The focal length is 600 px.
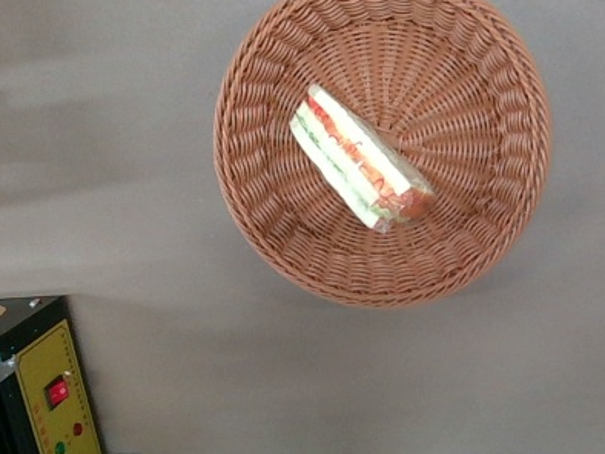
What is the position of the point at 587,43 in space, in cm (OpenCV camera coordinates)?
(25.6, -16.5, 52.3)

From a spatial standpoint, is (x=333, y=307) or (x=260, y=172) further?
(x=333, y=307)

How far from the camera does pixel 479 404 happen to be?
622mm

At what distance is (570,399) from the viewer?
1.982 feet

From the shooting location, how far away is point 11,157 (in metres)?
0.637

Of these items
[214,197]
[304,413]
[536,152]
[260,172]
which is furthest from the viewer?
[304,413]

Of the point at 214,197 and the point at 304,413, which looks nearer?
the point at 214,197

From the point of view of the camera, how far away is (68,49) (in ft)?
1.972

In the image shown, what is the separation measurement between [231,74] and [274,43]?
0.148 feet

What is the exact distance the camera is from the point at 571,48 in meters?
0.526

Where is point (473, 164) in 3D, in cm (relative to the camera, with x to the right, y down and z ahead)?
(16.0, -5.8, 54.8)

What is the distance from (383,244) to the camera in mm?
582

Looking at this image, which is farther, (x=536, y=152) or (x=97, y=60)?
(x=97, y=60)

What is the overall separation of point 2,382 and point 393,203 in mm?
386

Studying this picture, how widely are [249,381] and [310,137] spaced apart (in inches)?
11.36

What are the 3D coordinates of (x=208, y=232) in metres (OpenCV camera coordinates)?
(-0.095, 0.007, 0.623)

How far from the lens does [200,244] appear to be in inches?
24.69

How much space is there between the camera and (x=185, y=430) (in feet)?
2.248

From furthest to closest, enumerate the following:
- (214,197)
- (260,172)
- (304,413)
(304,413) > (214,197) > (260,172)

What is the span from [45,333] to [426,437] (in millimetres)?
415

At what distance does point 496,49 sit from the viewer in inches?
19.33

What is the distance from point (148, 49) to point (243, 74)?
4.72 inches

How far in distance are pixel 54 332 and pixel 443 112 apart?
0.446 metres
